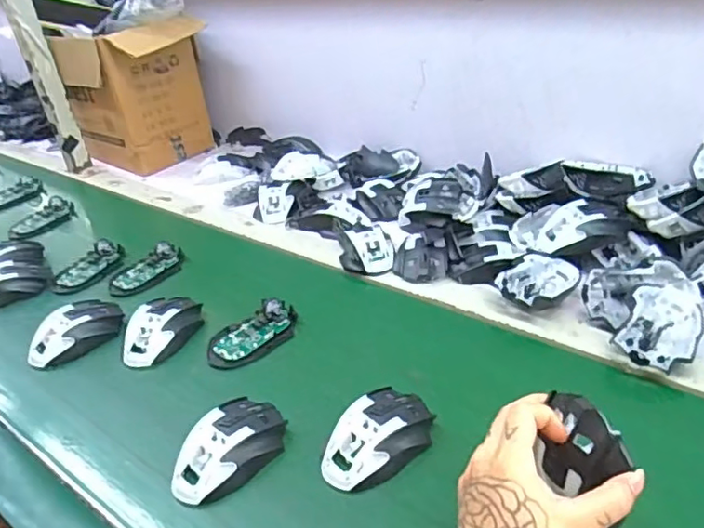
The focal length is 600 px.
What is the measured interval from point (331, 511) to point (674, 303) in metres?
0.41

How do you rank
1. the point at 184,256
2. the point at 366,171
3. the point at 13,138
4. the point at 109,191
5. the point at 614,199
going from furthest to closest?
the point at 13,138 → the point at 109,191 → the point at 366,171 → the point at 184,256 → the point at 614,199

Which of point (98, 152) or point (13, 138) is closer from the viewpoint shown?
point (98, 152)

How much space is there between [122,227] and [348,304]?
1.589 ft

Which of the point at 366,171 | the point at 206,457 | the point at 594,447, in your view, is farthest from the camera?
the point at 366,171

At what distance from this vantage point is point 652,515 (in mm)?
459

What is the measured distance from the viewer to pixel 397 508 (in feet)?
1.62

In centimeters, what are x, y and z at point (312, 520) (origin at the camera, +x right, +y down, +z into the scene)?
(-3.4, 21.5, 50.1)

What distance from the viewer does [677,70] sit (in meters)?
0.70

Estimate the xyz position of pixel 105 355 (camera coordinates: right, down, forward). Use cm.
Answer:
(-29.7, 11.0, 71.8)

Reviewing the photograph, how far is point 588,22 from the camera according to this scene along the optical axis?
0.74 m

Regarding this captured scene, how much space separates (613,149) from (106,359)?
0.70 meters

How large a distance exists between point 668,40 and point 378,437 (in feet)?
1.84

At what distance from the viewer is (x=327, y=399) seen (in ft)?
2.00

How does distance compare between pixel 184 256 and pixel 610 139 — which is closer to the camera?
pixel 610 139

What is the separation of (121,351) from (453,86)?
592 mm

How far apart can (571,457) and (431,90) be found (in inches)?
25.30

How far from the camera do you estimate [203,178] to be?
111.5 centimetres

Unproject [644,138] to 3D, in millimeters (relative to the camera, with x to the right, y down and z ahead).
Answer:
(377, -161, 765)

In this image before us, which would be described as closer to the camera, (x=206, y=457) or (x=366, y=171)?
(x=206, y=457)

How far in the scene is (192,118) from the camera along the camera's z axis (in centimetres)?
121.6

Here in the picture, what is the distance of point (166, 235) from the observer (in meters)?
0.96

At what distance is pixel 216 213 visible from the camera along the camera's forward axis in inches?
39.47
